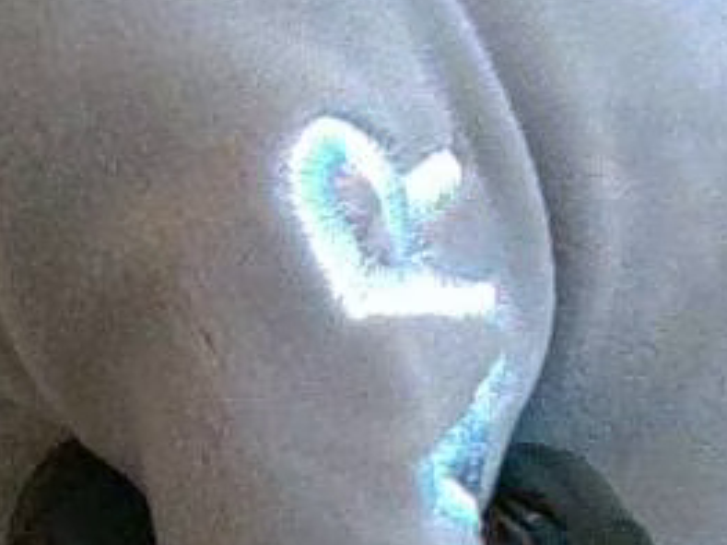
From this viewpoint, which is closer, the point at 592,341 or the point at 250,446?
the point at 250,446

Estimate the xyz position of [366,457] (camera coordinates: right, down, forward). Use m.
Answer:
(0.000, 0.011, 0.066)

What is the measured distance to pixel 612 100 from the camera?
10.1 cm

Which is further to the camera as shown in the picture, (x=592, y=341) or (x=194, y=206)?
(x=592, y=341)

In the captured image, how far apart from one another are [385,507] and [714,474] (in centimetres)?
5.0

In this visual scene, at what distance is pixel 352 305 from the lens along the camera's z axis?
7.0 centimetres

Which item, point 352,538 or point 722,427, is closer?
point 352,538

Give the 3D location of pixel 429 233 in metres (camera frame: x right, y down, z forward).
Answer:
(0.004, -0.002, 0.078)

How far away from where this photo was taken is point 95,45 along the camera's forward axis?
0.239 ft

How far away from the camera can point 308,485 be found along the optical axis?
2.50 inches

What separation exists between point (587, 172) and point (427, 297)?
28 millimetres

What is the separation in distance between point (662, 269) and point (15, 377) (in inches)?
2.17

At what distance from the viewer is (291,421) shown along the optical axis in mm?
65

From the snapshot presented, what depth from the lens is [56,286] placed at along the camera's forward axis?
2.80 inches

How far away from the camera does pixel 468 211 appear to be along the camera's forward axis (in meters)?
0.083

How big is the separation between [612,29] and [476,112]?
0.073 feet

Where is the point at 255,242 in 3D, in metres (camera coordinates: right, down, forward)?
(-0.006, -0.002, 0.068)

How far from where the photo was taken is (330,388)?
6.7 cm

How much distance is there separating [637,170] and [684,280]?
0.034ft

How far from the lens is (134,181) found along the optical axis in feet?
0.229
